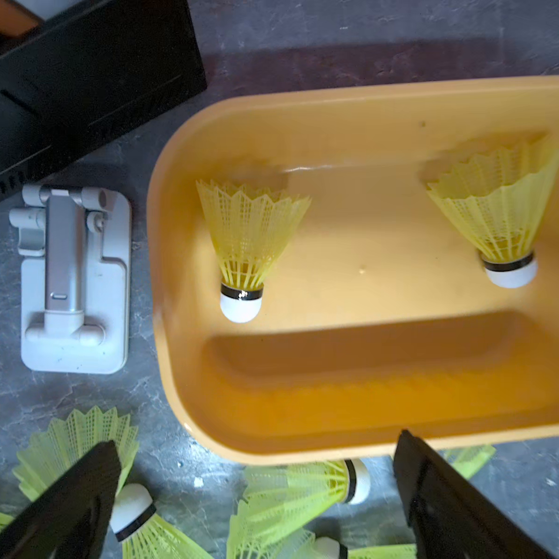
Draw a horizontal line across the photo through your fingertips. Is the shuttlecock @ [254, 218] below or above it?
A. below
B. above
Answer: B
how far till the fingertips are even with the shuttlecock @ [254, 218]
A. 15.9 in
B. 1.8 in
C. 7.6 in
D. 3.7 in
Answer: D
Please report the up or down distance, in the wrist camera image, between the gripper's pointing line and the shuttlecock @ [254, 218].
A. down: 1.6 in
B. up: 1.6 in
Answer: B
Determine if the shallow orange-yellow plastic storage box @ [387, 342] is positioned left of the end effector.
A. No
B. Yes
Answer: A
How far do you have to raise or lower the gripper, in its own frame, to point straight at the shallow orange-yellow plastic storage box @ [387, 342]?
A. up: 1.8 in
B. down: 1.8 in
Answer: B
